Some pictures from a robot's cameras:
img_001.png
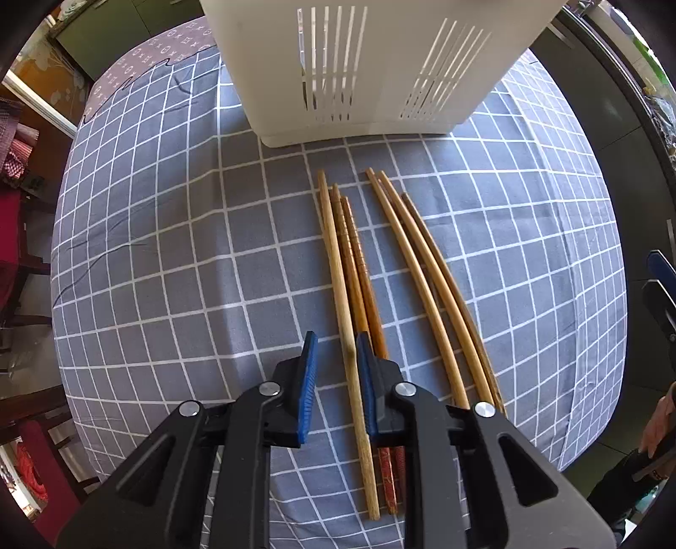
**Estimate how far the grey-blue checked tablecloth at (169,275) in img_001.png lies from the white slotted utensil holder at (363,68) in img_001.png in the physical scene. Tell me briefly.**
Close to 151 millimetres.

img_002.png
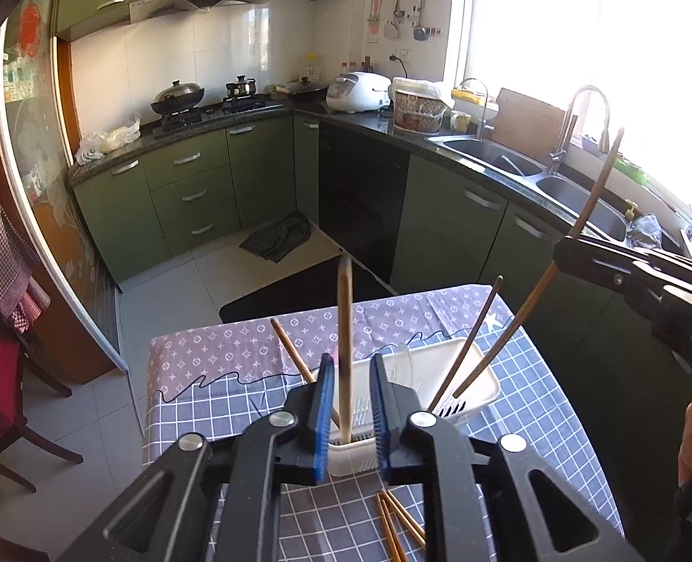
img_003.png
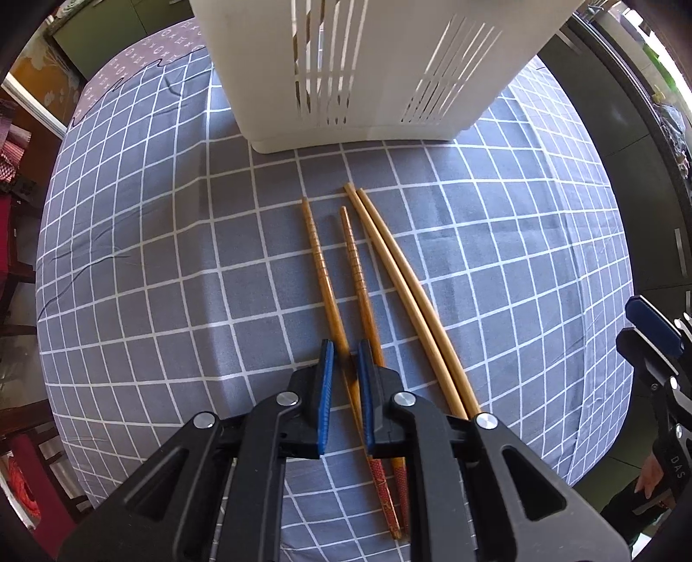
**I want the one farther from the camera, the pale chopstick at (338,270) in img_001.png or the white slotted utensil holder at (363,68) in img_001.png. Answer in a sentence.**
I think the pale chopstick.

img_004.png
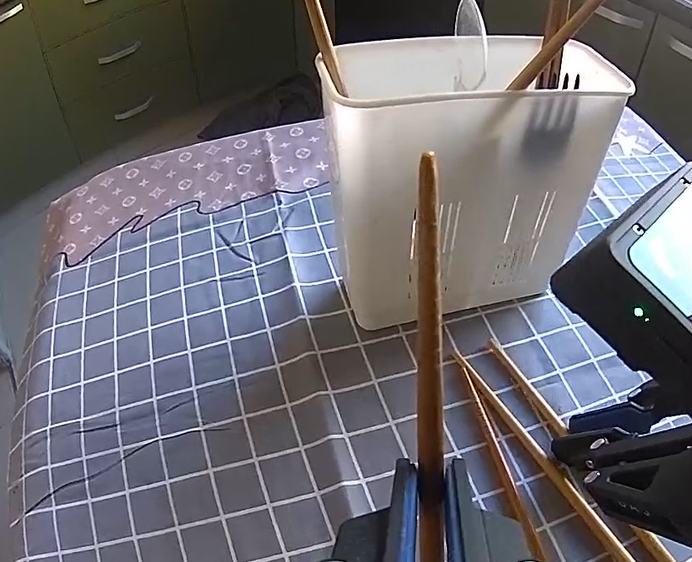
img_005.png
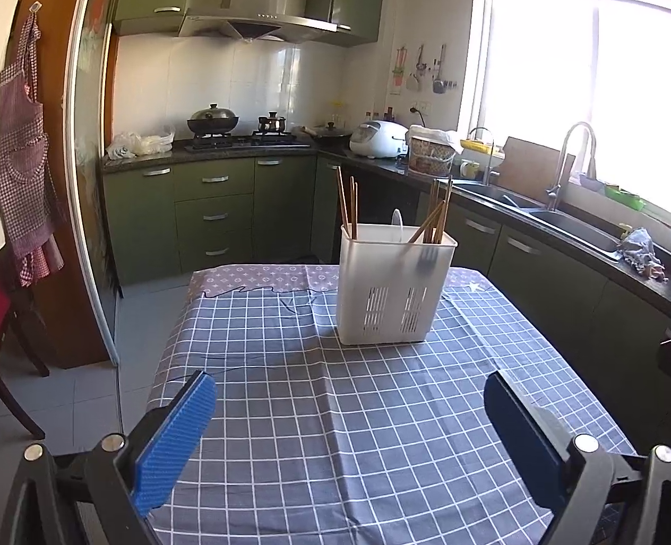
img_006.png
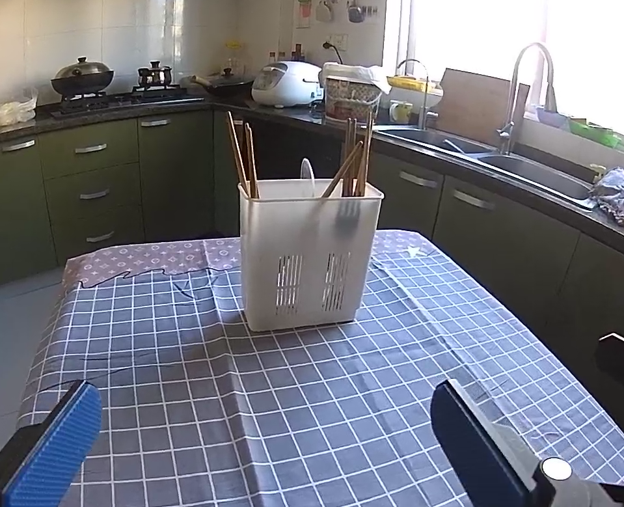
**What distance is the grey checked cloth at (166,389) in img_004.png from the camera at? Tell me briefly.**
292 millimetres.

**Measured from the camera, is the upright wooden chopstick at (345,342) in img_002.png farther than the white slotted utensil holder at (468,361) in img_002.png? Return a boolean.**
false

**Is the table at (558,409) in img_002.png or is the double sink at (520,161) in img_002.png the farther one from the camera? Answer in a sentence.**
My answer is the double sink.

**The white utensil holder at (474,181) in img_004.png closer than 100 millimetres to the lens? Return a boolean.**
false

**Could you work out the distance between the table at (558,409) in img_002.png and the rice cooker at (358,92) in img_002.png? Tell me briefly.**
Best guess: 1406 millimetres.

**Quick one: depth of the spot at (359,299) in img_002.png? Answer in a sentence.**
I'd say 1418 millimetres.

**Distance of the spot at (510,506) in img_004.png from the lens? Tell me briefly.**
Maybe 232 millimetres.

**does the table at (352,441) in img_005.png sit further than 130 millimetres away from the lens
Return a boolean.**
true

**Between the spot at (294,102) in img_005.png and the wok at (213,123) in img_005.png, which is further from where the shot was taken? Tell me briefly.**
The spot at (294,102) in img_005.png.

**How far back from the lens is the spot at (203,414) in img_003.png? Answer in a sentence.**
I'd say 67 millimetres.

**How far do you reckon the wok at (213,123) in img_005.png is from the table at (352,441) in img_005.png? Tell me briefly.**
About 1844 millimetres.

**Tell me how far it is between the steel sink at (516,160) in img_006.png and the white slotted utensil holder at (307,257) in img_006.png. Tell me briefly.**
1133 millimetres or so.

